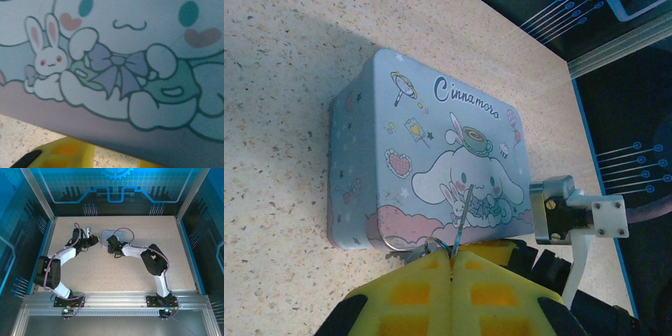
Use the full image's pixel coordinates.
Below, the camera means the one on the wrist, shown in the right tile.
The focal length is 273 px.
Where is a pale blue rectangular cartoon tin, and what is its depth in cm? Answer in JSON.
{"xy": [433, 119], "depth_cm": 19.4}
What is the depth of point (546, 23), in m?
0.575
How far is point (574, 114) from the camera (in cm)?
67.0
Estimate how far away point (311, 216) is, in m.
0.192
